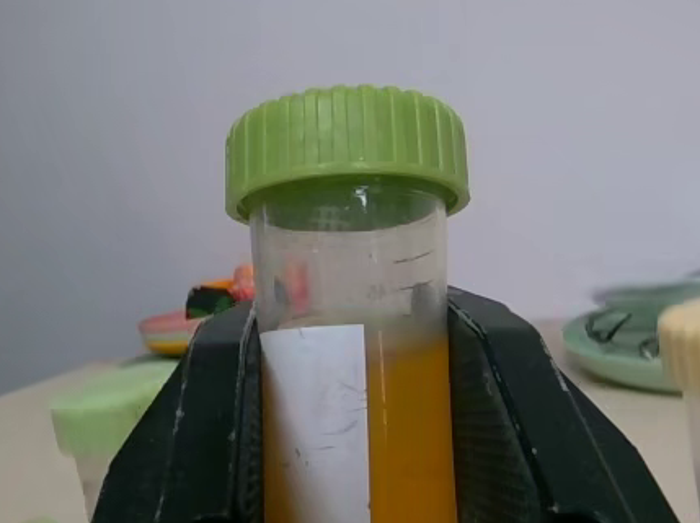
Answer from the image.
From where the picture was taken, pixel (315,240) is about 78 millimetres away.
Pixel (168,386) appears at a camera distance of 68 millimetres.
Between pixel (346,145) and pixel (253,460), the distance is 37 millimetres.
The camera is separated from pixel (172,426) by 63 millimetres.
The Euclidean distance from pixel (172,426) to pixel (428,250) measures 38 millimetres.
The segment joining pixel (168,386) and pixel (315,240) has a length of 24 millimetres.
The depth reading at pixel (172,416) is 64 millimetres.
